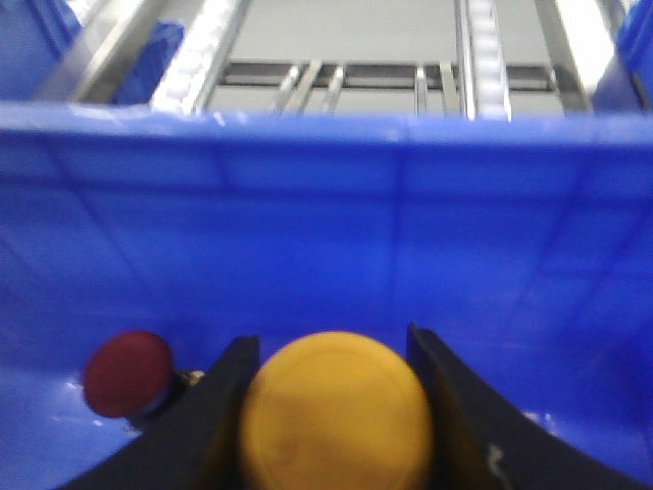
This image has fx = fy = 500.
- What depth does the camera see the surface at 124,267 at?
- 270 mm
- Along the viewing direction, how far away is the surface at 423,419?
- 94 mm
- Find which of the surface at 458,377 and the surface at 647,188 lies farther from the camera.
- The surface at 647,188
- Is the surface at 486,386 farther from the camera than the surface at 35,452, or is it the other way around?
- The surface at 35,452
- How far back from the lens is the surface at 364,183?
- 199 mm
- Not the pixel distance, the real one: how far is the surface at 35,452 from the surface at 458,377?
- 276 mm
